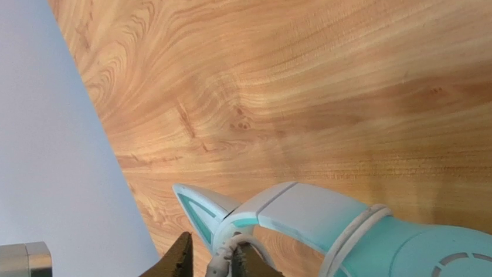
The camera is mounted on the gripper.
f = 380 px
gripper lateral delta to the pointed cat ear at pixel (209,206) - 0.3 cm left
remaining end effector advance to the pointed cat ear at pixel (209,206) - 4.0 cm
